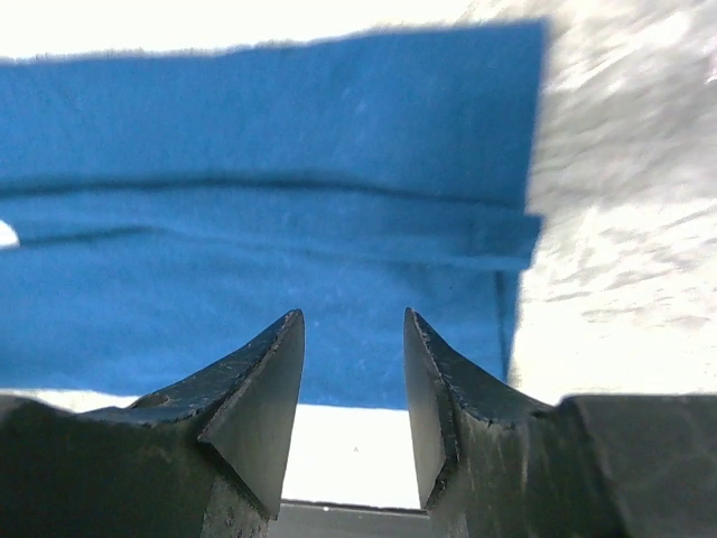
far object point 250,154 vs point 428,383 - point 250,154
true distance point 546,189 to point 611,79 - 4.3 cm
straight-line distance point 440,45 to point 615,246 - 10.7 cm
point 615,246 camera depth - 18.0 cm
